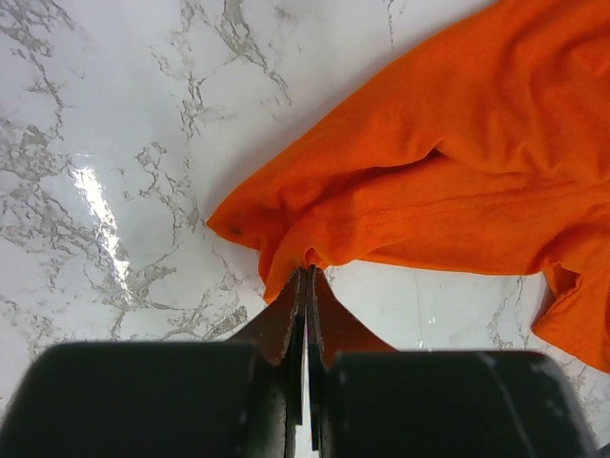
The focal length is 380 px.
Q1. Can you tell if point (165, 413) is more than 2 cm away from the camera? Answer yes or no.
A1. yes

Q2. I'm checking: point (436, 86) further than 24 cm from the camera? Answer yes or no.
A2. no

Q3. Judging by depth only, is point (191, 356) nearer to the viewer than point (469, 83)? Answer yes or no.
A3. yes

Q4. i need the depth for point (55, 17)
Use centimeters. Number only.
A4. 13.1

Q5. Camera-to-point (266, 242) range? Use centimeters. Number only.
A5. 17.6

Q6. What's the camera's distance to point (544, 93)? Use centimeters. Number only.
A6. 19.3

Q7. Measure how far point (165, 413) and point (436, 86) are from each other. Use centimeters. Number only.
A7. 17.9

